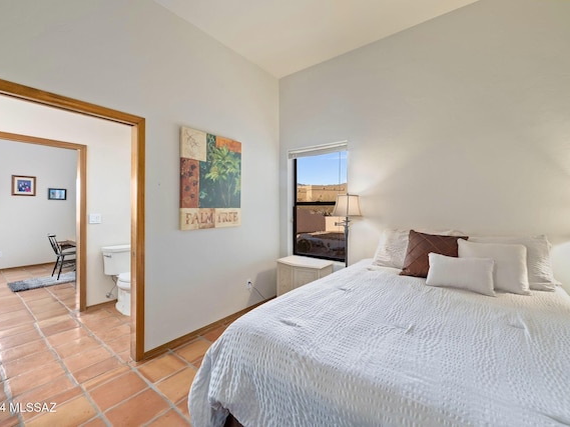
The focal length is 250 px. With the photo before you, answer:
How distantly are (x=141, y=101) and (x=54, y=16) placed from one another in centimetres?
65

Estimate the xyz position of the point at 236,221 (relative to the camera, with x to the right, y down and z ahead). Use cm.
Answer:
(-56, 9, 287)

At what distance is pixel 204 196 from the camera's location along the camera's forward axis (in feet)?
8.33

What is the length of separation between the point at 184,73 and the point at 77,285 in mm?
2827

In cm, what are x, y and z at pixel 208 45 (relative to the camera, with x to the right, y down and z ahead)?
(-79, -174, 256)

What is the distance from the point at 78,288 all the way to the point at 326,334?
333cm

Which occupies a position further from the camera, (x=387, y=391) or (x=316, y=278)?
(x=316, y=278)

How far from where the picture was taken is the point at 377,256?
2.34 m

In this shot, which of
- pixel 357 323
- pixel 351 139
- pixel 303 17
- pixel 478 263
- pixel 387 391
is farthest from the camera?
pixel 351 139

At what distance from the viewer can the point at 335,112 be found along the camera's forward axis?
9.68 feet

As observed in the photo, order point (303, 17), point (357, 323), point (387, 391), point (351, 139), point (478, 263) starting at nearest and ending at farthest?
point (387, 391) < point (357, 323) < point (478, 263) < point (303, 17) < point (351, 139)

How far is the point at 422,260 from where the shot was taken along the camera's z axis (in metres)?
1.95

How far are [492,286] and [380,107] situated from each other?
1.97 m

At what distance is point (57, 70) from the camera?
1677 mm

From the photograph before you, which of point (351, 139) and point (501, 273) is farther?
point (351, 139)

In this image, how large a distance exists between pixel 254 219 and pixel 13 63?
228 centimetres

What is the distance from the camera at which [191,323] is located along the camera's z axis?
2.45 metres

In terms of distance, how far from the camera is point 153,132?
2163mm

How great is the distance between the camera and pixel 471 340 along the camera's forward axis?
1.04m

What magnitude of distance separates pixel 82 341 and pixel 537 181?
420 cm

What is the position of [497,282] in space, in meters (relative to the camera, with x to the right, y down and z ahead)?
(1.47, 0.48, 1.67)

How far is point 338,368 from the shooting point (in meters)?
0.89

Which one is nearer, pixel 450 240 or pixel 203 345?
pixel 450 240
